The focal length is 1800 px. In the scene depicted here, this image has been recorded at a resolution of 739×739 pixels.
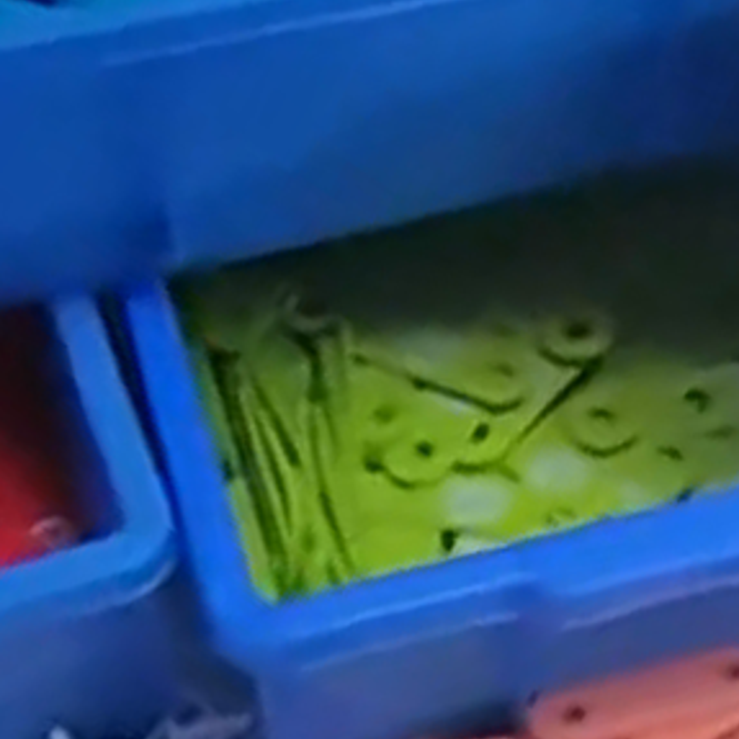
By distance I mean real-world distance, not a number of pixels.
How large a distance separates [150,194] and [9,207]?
0.127 ft

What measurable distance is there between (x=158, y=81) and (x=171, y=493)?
109 mm

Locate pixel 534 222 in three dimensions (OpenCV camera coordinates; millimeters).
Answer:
(59, -52, 638)

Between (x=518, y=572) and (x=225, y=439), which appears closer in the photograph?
(x=518, y=572)

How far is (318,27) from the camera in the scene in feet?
1.54

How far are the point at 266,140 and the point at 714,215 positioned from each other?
0.610 ft

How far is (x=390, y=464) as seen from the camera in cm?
57.8

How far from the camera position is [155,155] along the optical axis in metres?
0.50

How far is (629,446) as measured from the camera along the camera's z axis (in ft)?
1.91

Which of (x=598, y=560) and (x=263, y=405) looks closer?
(x=598, y=560)

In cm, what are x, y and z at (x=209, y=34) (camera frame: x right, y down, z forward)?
(-4.1, -8.7, 47.1)

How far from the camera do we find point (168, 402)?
51.3cm

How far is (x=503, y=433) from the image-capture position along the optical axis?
584 millimetres

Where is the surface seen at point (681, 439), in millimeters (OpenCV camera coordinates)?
(101, 23, 580)

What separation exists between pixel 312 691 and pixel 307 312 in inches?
7.43

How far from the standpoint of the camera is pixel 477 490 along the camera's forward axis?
575mm

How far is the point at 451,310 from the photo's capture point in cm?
61.4

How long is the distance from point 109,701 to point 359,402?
0.13m

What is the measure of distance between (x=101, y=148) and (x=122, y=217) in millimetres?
28

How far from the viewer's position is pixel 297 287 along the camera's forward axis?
2.038ft

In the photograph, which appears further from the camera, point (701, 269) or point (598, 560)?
point (701, 269)
